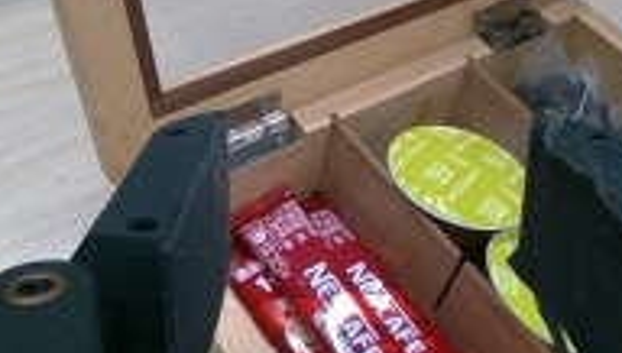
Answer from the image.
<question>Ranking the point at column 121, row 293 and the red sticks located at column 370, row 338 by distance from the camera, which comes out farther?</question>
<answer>The red sticks located at column 370, row 338.</answer>
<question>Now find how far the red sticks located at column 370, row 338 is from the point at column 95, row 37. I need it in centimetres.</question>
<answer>12.3 centimetres.</answer>
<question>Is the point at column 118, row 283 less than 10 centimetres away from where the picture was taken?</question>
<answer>Yes.</answer>
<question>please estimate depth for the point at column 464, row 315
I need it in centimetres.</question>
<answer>23.2 centimetres.</answer>
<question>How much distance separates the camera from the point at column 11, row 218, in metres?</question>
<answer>0.300 metres.</answer>
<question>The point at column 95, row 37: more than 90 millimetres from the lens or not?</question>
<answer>Yes.</answer>
